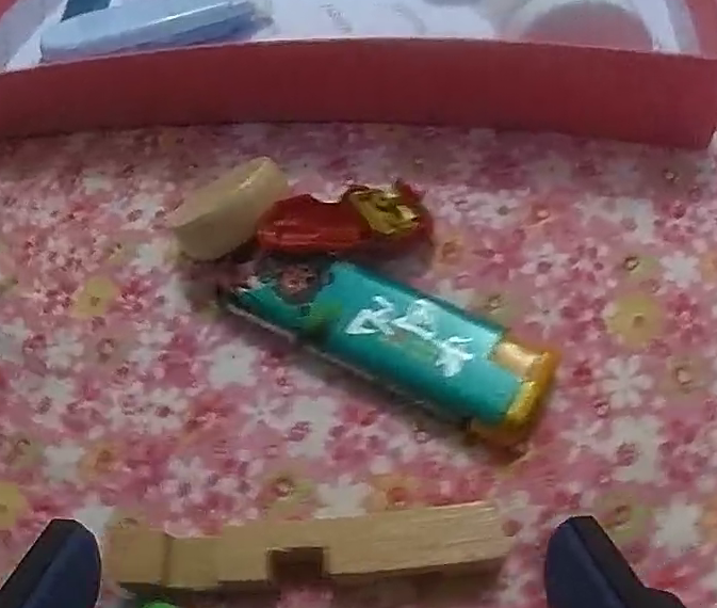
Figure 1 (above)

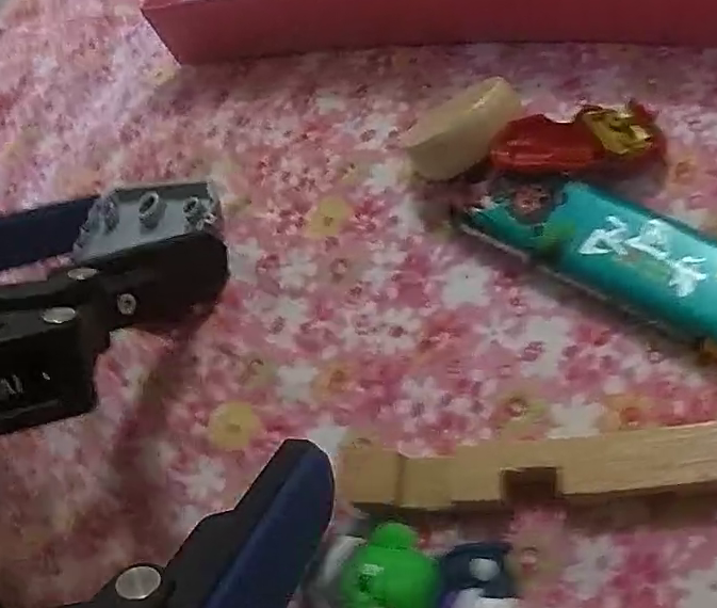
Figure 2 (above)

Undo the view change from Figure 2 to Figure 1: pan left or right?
left
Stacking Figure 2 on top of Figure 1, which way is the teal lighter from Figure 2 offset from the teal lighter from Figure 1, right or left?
right
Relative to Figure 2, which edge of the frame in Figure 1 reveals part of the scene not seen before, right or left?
right
